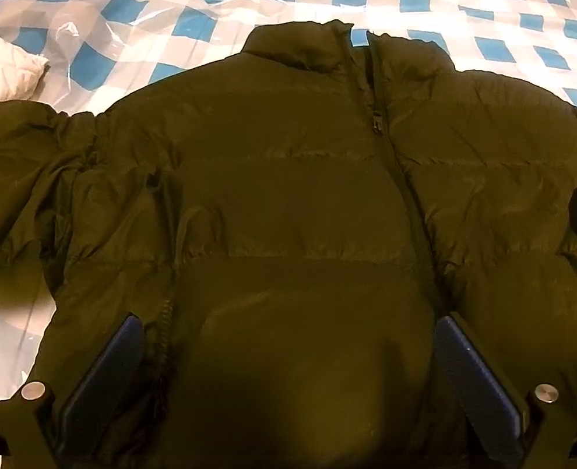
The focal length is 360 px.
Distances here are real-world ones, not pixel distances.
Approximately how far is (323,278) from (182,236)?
82 millimetres

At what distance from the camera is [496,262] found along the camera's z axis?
7.70 inches

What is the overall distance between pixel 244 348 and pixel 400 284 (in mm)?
87

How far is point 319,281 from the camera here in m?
0.175

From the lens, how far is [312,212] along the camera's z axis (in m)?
0.217

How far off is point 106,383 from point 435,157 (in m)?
0.281

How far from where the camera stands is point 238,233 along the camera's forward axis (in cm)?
19.8

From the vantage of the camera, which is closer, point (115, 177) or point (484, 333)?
point (484, 333)

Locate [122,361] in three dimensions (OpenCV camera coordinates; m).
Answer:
(-0.049, 0.038, 0.094)

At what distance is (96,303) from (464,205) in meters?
0.243

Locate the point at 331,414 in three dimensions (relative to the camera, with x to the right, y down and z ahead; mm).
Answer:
(17, 72, 129)

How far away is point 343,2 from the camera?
48.5cm

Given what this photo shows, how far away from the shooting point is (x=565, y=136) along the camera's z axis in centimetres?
28.5

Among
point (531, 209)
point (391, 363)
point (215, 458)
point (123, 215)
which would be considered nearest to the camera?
point (215, 458)

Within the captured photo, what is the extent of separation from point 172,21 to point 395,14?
13.52 inches

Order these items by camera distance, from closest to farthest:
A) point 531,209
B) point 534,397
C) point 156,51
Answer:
1. point 534,397
2. point 531,209
3. point 156,51

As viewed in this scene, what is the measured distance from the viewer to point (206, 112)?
11.68 inches

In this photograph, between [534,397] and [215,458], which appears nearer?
[534,397]

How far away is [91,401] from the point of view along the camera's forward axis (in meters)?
0.074

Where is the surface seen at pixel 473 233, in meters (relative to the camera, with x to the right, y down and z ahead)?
(0.125, 0.001, 0.221)

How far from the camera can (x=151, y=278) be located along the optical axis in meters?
0.173

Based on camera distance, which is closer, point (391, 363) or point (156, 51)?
point (391, 363)
